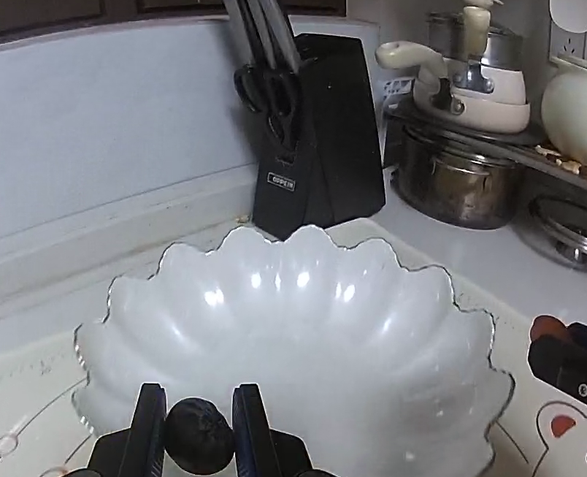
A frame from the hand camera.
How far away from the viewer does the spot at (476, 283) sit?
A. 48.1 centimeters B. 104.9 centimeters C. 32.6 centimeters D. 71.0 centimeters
A
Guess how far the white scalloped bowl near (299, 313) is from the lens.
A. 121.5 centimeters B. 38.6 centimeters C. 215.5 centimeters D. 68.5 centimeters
B
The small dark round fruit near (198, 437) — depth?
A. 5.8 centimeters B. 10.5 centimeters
B
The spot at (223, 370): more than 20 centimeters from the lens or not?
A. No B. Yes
B
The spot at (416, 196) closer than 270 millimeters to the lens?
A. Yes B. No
B
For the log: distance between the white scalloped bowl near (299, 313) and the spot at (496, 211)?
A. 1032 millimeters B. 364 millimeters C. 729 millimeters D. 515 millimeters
B
